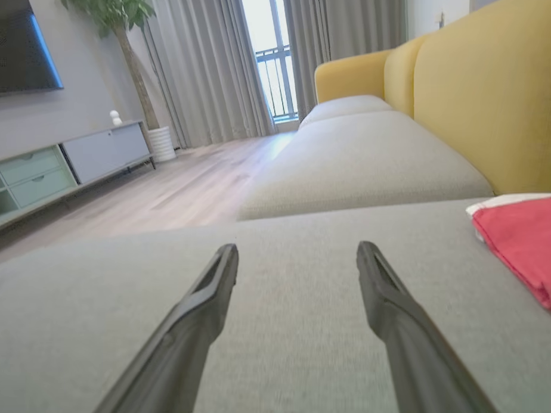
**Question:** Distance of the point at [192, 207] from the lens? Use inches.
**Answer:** 71.3 inches

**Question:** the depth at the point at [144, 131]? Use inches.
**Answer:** 121.2 inches

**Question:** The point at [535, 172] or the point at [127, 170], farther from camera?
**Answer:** the point at [127, 170]

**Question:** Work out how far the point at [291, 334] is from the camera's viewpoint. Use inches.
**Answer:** 9.2 inches

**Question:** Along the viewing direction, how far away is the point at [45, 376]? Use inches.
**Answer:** 9.9 inches

